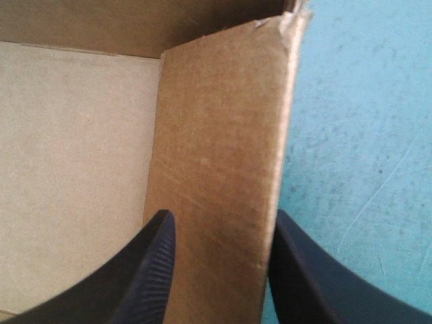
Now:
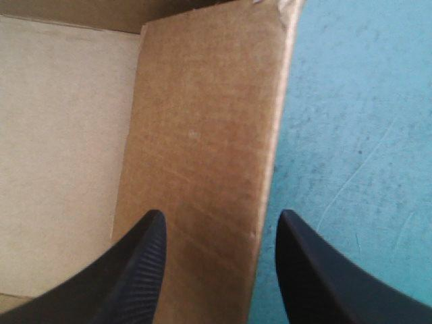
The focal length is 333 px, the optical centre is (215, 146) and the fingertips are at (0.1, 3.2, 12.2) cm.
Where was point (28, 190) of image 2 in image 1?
[46, 213]
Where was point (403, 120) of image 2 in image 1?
[424, 138]
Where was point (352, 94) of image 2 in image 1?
[370, 112]
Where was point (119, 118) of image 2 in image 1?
[133, 141]
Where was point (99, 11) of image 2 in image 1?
[113, 38]
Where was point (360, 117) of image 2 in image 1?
[379, 136]
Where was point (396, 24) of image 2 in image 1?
[414, 42]
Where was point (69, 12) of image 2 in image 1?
[83, 39]
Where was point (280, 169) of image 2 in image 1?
[298, 189]
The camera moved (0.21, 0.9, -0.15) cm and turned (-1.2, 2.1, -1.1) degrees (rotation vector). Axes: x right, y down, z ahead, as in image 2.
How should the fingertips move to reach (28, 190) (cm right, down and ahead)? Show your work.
In image 1: (46, 213)
Lens distortion: small
Without the rotation = (46, 213) rotated by (1.2, -2.1, 1.1) degrees = (30, 204)
Disparity in y = 204 - 190 = 14 px
Pixels from centre = 204 - 146 = 58 px
Depth = (focal length · move down - pixels from centre · move ahead) / disparity = (333 · 0.9 - 58 · (-0.15)) / 14 = (299.7 - (-8.7)) / 14 = 308.4 / 14 = 22.0 cm
Right of the camera = (x - centre x) · depth / focal length = (28 - 215) · 22.0 / 333 = -12.4 cm
Down from the camera = (y - centre y) · depth / focal length = (190 - 146) · 22.0 / 333 = 2.9 cm
Offset = (right, down, depth) - fingertips = (-12.4, 2.9, 22.0) - (0.1, 3.2, 12.2) = (-12.5, -0.3, 9.8) cm
Is that point where the fingertips would close? no
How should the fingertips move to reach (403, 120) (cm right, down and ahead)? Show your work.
In image 1: (424, 138)
Lens distortion: small
Without the rotation = (424, 138) rotated by (1.2, -2.1, 1.1) degrees = (408, 135)
Disparity in y = 135 - 120 = 15 px
Pixels from centre = 135 - 146 = -11 px
Depth = (focal length · move down - pixels from centre · move ahead) / disparity = (333 · 0.9 - (-11) · (-0.15)) / 15 = (299.7 - 1.65) / 15 = 298.05 / 15 = 19.9 cm
Right of the camera = (x - centre x) · depth / focal length = (403 - 215) · 19.9 / 333 = 11.2 cm
Down from the camera = (y - centre y) · depth / focal length = (120 - 146) · 19.9 / 333 = -1.6 cm
Offset = (right, down, depth) - fingertips = (11.2, -1.6, 19.9) - (0.1, 3.2, 12.2) = (11.1, -4.8, 7.7) cm
Is that point where the fingertips would close? no
